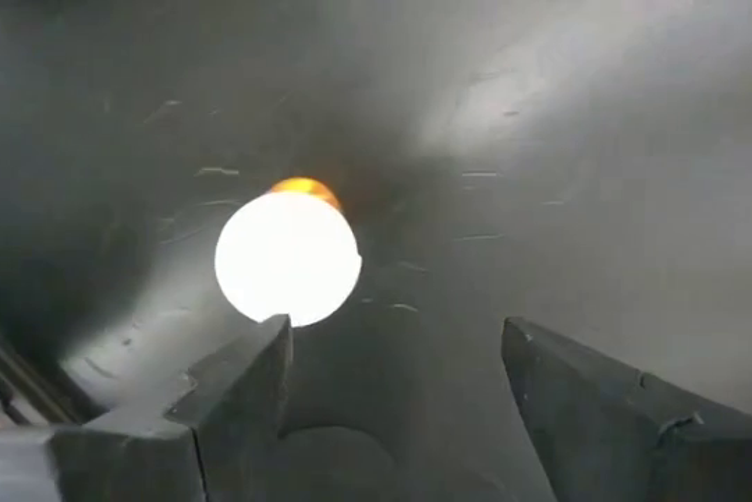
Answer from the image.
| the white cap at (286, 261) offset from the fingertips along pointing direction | 37 millimeters |
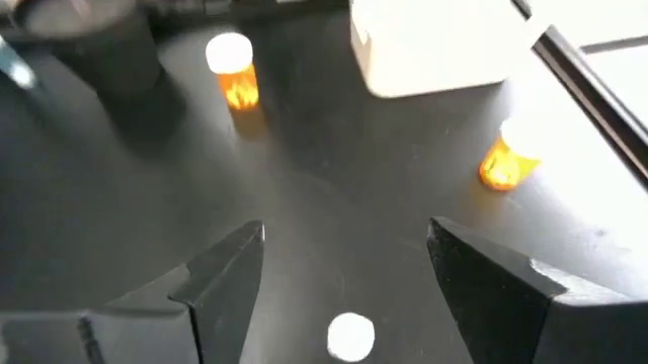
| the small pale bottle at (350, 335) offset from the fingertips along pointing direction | 58 millimeters |
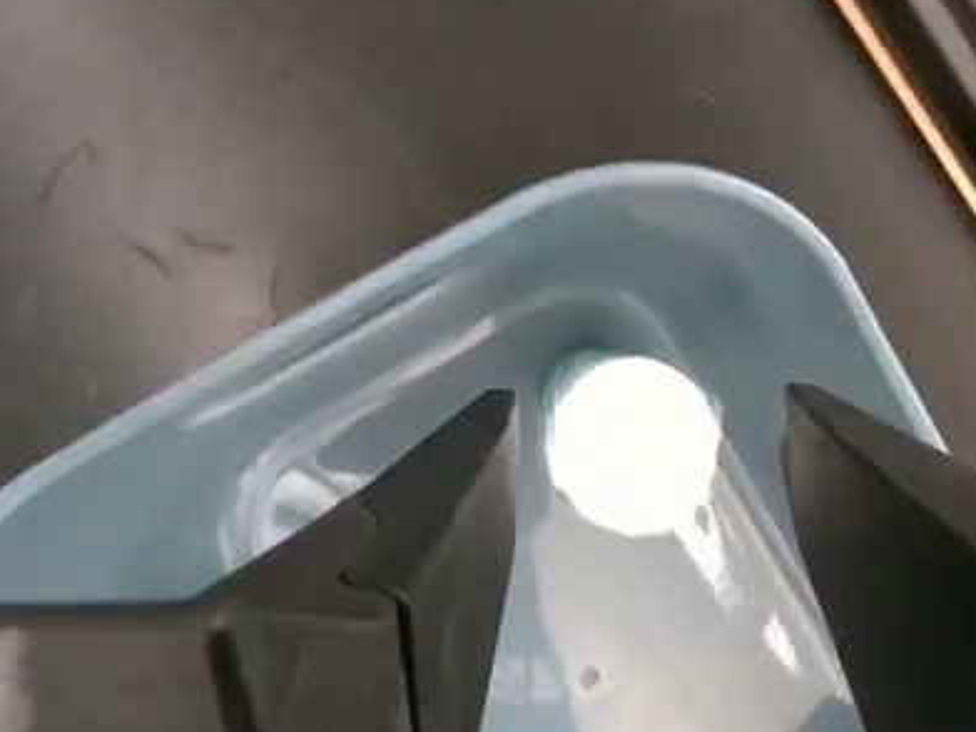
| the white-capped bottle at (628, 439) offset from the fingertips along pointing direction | 19 millimeters |
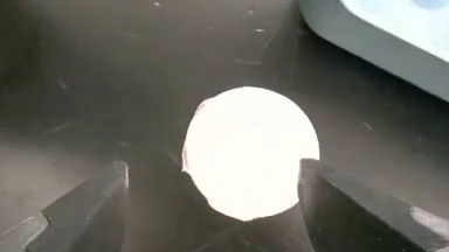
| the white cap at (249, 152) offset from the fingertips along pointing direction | 22 millimeters |
